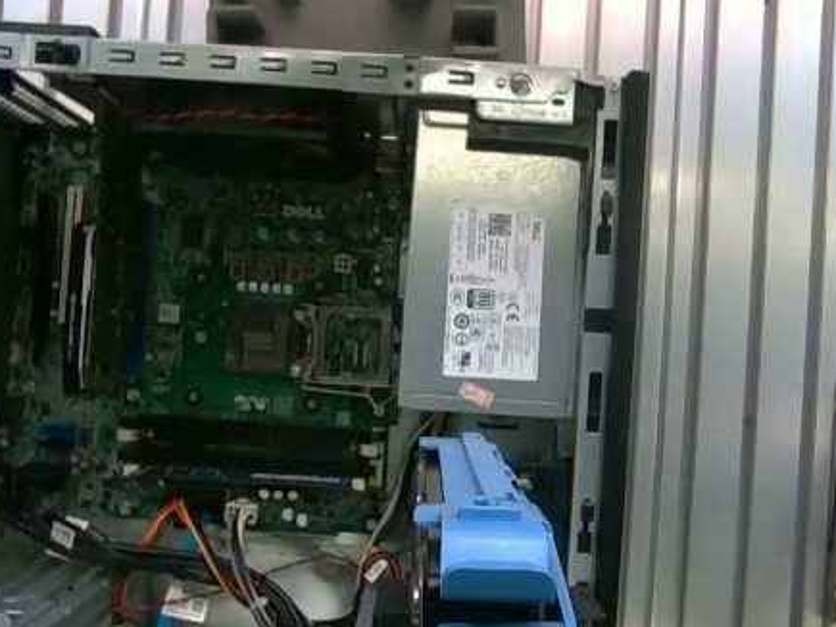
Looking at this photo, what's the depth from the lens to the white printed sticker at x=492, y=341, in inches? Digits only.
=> 13.6
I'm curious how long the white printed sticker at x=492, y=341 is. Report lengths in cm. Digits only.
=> 7.7
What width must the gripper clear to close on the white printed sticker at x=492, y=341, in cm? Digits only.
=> 4.2
